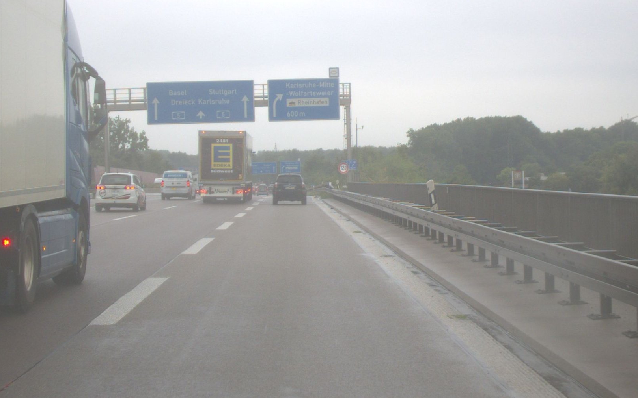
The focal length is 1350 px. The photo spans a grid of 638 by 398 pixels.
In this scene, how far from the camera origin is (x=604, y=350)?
9996 millimetres

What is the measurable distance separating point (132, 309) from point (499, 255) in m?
7.69

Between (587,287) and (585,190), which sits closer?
(587,287)

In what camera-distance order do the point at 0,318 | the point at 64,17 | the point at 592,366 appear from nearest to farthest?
the point at 592,366 → the point at 0,318 → the point at 64,17

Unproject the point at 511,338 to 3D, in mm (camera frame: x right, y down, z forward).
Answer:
(1650, 1190, 11627)

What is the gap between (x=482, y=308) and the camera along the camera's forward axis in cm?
1414

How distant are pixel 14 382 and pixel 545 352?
413 centimetres

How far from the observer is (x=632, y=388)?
28.1 ft

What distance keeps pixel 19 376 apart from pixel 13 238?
3783 millimetres

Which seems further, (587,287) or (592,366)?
(587,287)

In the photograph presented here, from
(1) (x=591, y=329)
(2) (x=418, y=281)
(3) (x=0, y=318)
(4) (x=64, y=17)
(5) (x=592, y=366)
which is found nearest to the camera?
(5) (x=592, y=366)

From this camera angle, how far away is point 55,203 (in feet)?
54.0

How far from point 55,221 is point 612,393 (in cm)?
825

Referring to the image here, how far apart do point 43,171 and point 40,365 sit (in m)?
4.45

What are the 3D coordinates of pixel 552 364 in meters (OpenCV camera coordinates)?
(1.73, 1.22, 10.03)

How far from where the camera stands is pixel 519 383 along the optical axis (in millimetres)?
9256

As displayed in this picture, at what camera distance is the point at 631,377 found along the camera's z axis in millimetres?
8784

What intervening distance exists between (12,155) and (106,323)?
1.81 metres

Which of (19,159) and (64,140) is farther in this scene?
(64,140)

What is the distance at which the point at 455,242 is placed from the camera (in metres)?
24.2

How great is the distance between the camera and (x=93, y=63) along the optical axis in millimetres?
17875

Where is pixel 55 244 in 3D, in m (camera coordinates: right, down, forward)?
(-2.96, 0.51, 15.19)

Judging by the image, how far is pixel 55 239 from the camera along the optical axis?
15210mm
